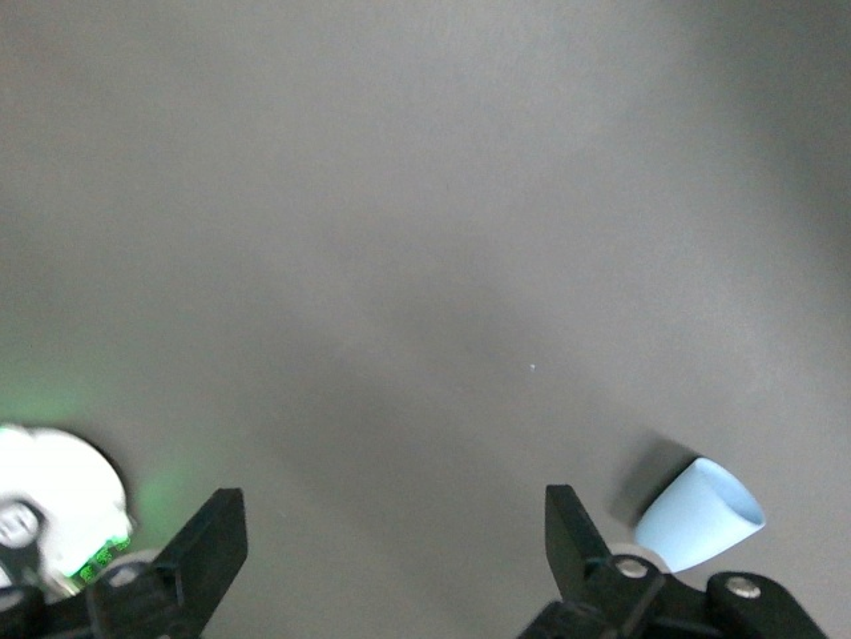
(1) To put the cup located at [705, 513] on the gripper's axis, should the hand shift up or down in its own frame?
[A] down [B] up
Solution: [A]
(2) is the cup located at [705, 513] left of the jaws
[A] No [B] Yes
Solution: [A]
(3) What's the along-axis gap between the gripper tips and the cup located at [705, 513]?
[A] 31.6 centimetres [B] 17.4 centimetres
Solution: [A]
